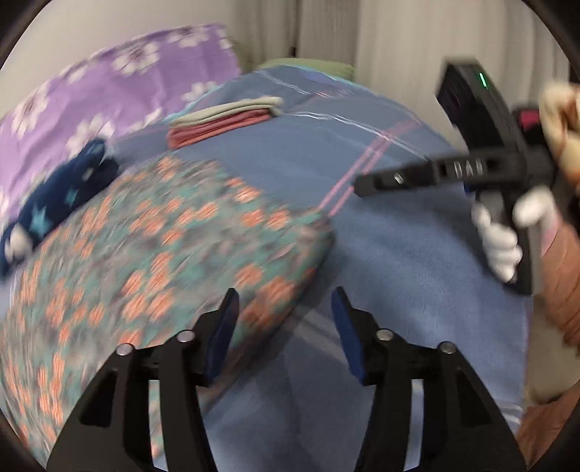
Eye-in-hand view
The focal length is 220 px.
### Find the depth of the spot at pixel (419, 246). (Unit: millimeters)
181 millimeters

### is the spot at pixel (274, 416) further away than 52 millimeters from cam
Yes

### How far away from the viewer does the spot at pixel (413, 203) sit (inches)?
8.7 inches

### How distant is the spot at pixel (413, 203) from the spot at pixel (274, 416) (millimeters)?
240 millimeters

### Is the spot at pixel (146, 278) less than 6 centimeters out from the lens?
No

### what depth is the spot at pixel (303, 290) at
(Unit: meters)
0.150 meters

